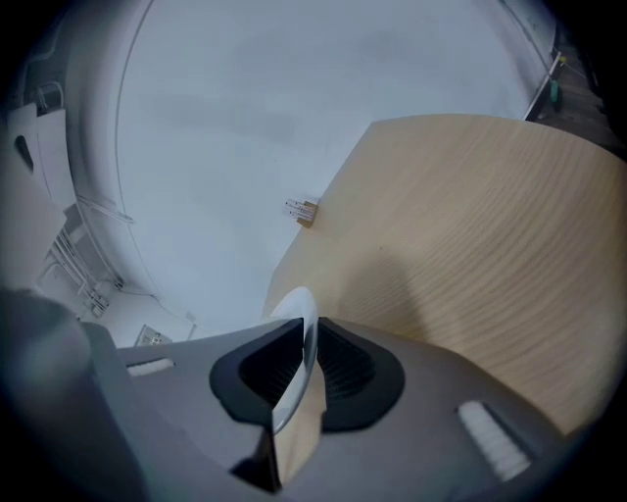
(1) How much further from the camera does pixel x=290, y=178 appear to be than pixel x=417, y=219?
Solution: Pixel x=290, y=178 sits 42.8 centimetres further back.
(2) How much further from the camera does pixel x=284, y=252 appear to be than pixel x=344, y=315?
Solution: Pixel x=284, y=252 sits 64.2 centimetres further back.
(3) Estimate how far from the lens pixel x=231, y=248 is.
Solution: It's about 86.3 centimetres away.
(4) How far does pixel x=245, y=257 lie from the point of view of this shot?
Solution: I'd estimate 90.5 centimetres.
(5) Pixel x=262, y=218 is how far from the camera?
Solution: I'd estimate 71.1 centimetres.
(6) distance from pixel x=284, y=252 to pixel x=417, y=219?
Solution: My estimate is 75.5 centimetres.
